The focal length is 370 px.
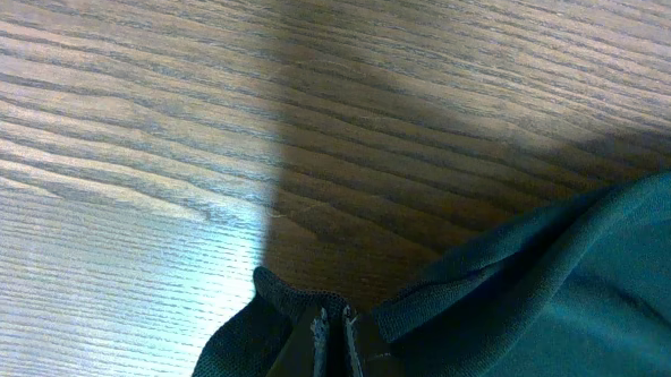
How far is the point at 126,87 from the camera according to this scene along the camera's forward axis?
0.183 metres

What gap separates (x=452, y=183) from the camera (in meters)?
0.200

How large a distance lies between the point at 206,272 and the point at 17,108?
0.124m

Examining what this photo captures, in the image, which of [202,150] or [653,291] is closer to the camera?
[202,150]

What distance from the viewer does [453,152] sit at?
0.649ft

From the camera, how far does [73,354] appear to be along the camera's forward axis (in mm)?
200

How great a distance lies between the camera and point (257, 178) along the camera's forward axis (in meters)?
0.193

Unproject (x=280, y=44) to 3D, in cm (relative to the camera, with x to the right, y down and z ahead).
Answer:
(-2.7, -7.2, 18.5)

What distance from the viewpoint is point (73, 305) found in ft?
0.643

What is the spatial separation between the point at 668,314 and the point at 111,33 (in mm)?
344

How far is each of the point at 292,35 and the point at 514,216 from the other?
153 millimetres

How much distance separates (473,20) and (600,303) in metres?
0.173

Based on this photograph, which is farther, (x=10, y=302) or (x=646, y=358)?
(x=646, y=358)

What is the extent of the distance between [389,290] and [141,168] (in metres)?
0.148

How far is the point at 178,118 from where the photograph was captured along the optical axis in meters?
0.187

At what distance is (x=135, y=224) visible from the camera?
0.631ft

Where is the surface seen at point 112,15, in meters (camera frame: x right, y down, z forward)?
(-0.108, -0.084, 0.178)

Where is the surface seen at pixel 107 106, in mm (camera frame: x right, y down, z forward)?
(-114, -41, 184)

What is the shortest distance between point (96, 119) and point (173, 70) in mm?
46

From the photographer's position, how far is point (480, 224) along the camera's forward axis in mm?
204

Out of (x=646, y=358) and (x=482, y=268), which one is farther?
(x=646, y=358)
